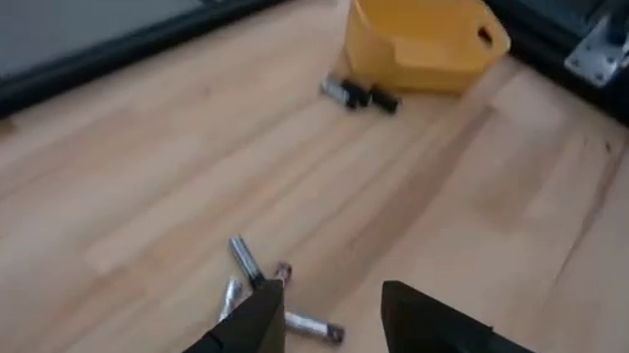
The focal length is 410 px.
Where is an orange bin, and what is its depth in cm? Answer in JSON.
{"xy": [426, 40], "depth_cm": 46.4}
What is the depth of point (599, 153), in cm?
42.6
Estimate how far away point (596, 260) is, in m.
0.34
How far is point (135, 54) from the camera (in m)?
0.36
